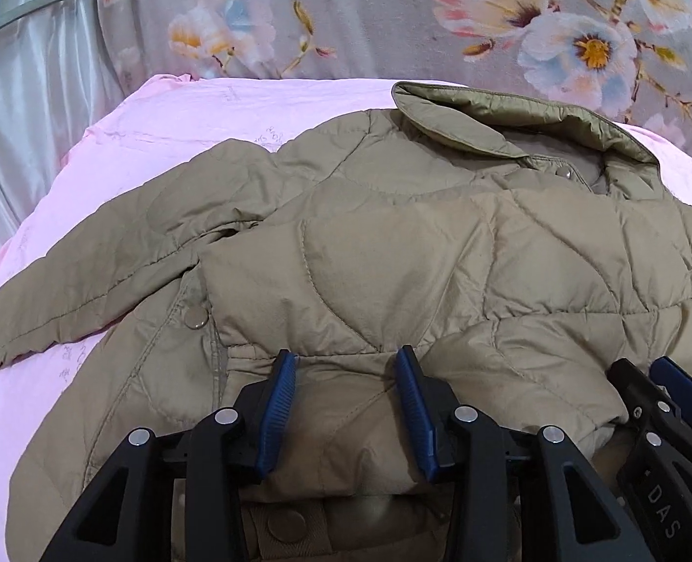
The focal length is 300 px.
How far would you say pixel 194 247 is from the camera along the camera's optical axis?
6.65 inches

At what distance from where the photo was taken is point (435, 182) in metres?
0.19

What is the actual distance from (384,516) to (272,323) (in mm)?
83

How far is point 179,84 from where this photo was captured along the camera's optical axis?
47.7 centimetres

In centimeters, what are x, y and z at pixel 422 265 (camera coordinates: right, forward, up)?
(3.1, 12.1, 0.6)

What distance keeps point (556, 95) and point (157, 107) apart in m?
0.67

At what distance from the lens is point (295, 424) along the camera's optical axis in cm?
9.3

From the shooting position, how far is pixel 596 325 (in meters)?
0.10

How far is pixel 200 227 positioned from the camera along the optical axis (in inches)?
7.08

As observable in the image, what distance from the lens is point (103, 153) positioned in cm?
33.4

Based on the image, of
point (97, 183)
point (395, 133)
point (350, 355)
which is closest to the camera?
point (350, 355)

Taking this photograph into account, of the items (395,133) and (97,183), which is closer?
(395,133)

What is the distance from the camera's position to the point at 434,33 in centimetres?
33.3

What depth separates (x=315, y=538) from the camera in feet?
0.24

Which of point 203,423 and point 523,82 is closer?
point 203,423

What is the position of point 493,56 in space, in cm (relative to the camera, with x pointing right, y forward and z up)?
(22.6, 33.1, 34.7)

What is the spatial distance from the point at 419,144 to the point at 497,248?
143 millimetres

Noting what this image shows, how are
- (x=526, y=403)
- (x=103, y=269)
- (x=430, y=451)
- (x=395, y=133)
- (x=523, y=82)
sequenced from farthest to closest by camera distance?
(x=523, y=82)
(x=395, y=133)
(x=103, y=269)
(x=526, y=403)
(x=430, y=451)

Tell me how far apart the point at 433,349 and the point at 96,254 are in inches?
10.23

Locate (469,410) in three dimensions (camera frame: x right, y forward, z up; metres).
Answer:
(0.033, 0.070, -0.034)

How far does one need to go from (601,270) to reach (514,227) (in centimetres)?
5.3

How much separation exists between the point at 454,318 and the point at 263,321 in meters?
0.08

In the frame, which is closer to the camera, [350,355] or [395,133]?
[350,355]
